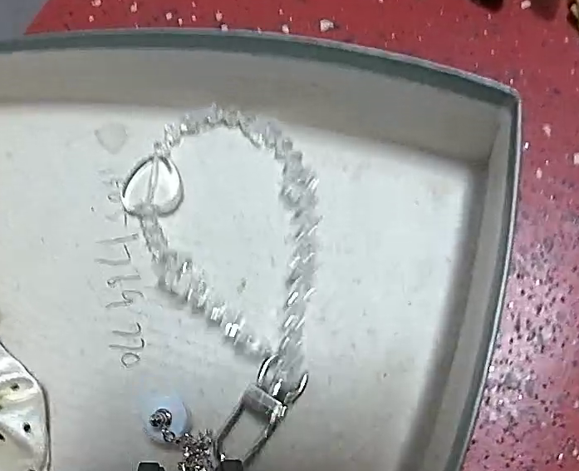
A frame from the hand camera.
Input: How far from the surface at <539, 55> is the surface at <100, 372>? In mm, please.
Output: roughly 178 mm
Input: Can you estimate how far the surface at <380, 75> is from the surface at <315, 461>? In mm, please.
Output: roughly 98 mm
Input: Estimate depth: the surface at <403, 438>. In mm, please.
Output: roughly 118 mm
